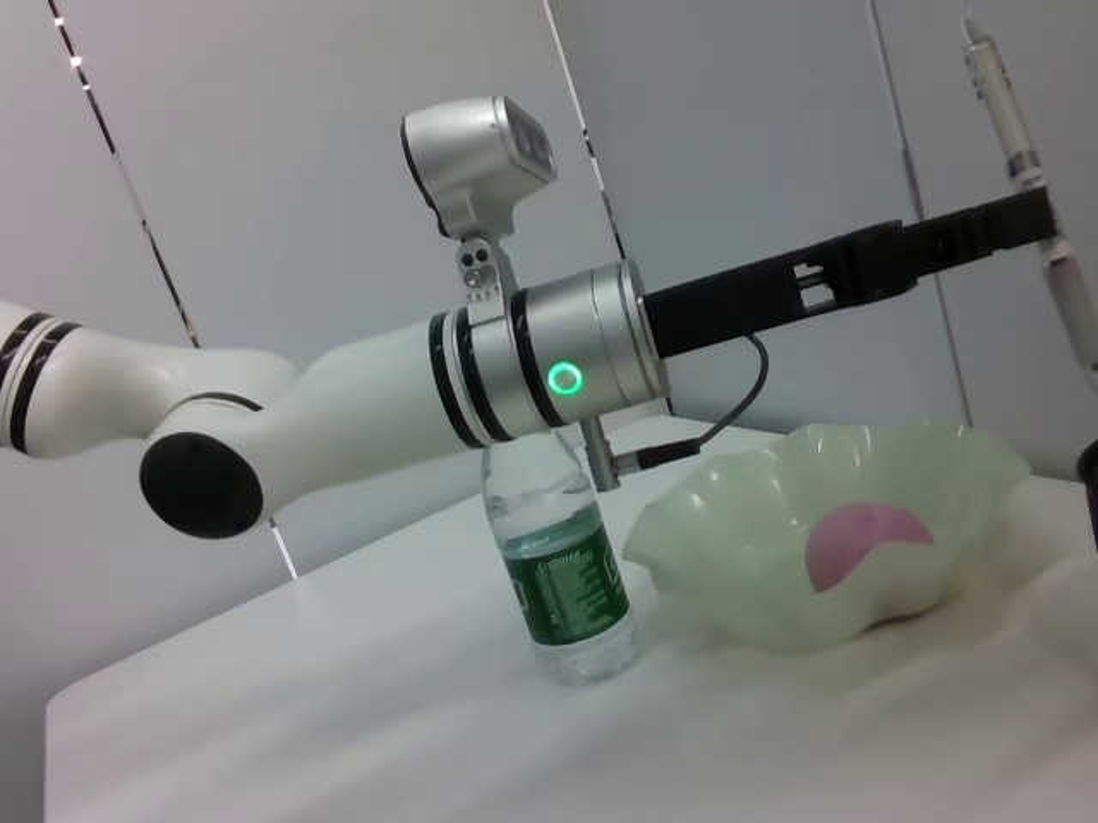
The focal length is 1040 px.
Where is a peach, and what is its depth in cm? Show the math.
Pixel: (867, 546)
Edge pixels: (805, 560), (914, 512)
Span in pixels = sqrt((914 - 805)^2 + (560 - 512)^2) = 119 px
True span: about 6.0 cm
Distance = focal length * true span / span in pixels = 1040 * 6.0 / 119 = 52.4 cm
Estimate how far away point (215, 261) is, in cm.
86.7
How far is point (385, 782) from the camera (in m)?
0.543
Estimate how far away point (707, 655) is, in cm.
56.2
